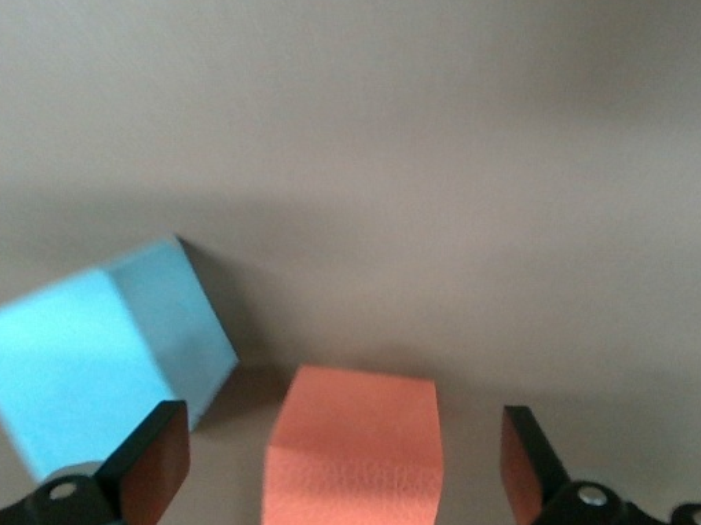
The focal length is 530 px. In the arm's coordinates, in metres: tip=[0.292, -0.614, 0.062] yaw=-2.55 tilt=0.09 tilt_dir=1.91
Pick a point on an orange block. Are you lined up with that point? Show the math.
Orange block: pixel (355, 458)
Going straight down, the gripper lands at: (358, 348)
Error right in the picture ≈ 0.002 m
Error up in the picture ≈ -0.012 m
Picture right, in the arm's axes = (cos(yaw), sin(yaw)) = (cos(-2.55), sin(-2.55)) = (-0.830, -0.558)
Picture up, in the arm's axes = (-sin(yaw), cos(yaw)) = (0.558, -0.830)
Move = error right · picture right + error up · picture up = 0.002 · (-0.830, -0.558) + (-0.012) · (0.558, -0.830) = (-0.008, 0.009) m
Goal = tip + move = (0.292, -0.614) + (-0.008, 0.009) = (0.284, -0.605) m
Length of the move = √((-0.008)² + 0.009²) = 0.012 m
Lined up (within 0.02 m)? 0.012 < 0.02, so yes
